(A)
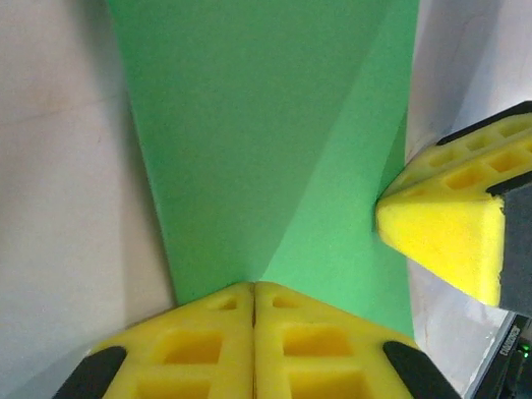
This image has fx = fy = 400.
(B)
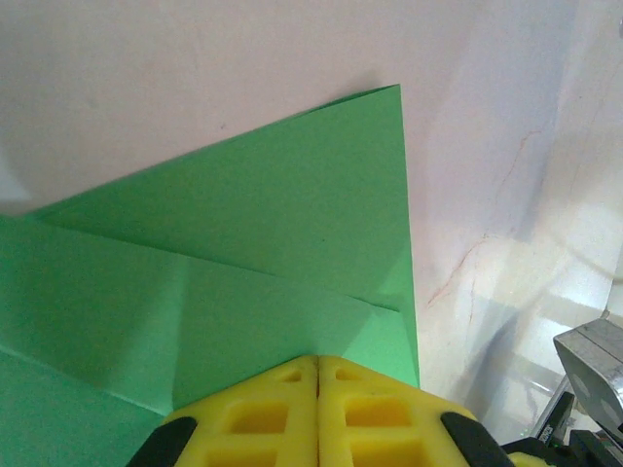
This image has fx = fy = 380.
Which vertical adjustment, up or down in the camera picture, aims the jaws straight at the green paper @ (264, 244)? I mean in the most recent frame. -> up
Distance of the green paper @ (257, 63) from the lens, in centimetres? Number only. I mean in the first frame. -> 8.3
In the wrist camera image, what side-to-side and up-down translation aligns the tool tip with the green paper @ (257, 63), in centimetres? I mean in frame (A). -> 0.0 to the right, 5.3 up
